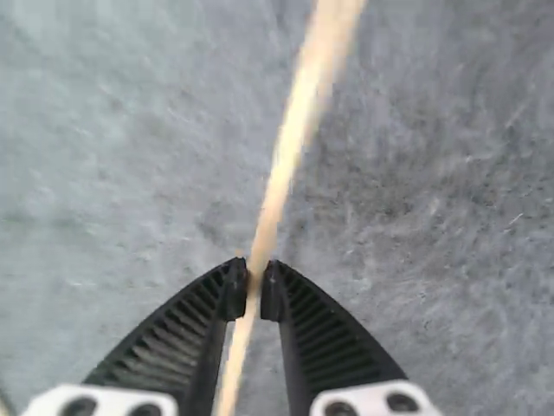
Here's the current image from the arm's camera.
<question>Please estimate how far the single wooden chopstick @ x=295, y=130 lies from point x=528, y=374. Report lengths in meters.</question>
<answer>Approx. 0.142 meters.</answer>
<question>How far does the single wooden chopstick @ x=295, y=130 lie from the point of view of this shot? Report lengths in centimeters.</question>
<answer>Approx. 14.0 centimeters.</answer>
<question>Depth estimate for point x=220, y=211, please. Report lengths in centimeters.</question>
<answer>Approx. 14.8 centimeters.</answer>
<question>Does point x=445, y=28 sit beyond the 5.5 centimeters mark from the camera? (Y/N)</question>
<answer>Y.</answer>
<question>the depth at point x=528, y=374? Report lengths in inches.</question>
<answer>Approx. 6.5 inches.</answer>
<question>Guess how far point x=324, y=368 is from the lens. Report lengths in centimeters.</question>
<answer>Approx. 8.6 centimeters.</answer>
